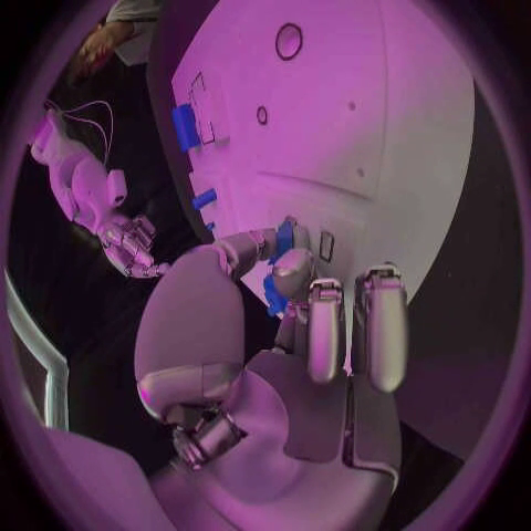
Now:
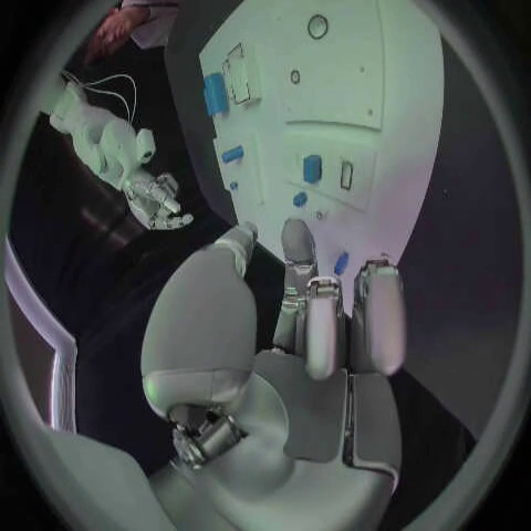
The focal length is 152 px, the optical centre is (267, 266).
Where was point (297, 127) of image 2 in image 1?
[268, 180]
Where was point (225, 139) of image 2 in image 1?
[198, 180]
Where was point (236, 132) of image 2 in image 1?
[208, 172]
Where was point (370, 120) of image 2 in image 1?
[360, 183]
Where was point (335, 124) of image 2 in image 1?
[314, 183]
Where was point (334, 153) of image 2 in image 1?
[312, 218]
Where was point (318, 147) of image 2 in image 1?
[293, 207]
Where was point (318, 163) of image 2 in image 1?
[293, 226]
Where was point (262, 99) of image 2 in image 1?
[230, 139]
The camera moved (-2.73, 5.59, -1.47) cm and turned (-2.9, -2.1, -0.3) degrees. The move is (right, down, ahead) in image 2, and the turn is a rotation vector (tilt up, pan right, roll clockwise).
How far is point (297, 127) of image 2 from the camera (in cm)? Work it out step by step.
Same point in image 1: (268, 180)
Lens distortion: too large to triangulate
Estimated depth: about 14.3 cm
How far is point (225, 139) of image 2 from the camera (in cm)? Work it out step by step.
Same point in image 1: (198, 180)
Lens distortion: too large to triangulate
Estimated depth: about 24.2 cm
